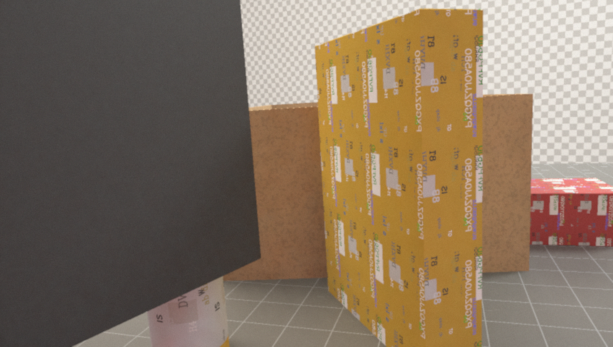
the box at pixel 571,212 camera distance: 62.9 cm
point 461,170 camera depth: 33.7 cm
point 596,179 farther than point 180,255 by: 38.0 cm
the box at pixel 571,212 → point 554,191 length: 3.5 cm
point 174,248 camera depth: 31.7 cm
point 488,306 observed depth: 47.4 cm
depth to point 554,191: 63.8 cm
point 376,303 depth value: 41.8 cm
